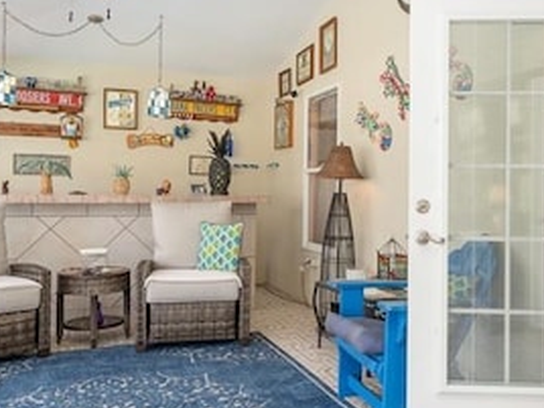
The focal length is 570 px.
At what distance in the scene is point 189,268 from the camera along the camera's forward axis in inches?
193

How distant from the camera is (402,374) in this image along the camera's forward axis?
2.77 meters

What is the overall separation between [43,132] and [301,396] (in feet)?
16.3

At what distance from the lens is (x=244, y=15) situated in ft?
19.7

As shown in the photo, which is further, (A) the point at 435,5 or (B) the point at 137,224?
(B) the point at 137,224

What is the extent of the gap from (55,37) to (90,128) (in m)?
1.11

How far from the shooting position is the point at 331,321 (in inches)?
132

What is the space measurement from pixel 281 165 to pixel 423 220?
458cm

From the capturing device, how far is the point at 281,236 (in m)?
6.90

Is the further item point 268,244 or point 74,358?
point 268,244

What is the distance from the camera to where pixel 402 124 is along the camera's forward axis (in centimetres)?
416

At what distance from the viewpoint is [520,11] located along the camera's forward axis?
98.2 inches

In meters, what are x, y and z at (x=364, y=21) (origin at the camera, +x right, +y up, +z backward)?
(0.82, 1.57, -4.79)

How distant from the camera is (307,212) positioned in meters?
6.10

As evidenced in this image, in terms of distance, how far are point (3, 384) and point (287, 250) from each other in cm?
344

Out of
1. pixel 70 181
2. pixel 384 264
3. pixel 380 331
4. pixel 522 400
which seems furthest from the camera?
pixel 70 181

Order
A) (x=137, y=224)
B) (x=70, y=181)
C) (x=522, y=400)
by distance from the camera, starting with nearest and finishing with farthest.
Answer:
(x=522, y=400) → (x=137, y=224) → (x=70, y=181)

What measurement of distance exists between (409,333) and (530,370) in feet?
1.99

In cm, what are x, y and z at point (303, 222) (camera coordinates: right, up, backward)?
(38, -19, -618)

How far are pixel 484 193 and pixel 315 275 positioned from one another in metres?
3.26

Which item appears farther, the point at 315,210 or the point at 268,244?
the point at 268,244

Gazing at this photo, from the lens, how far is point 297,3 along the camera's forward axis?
5.72m

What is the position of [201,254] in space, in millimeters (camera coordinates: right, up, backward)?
(-536, -416, -4894)
